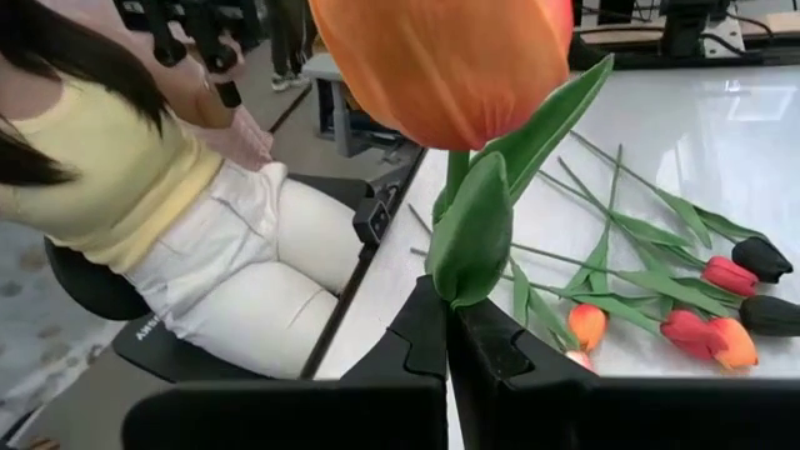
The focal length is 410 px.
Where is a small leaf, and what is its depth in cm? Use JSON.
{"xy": [651, 280], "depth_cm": 40.4}
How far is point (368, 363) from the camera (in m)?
0.062
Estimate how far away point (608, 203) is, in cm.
51.4
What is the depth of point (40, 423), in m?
1.334
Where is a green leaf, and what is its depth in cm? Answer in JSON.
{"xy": [470, 241], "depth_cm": 9.0}
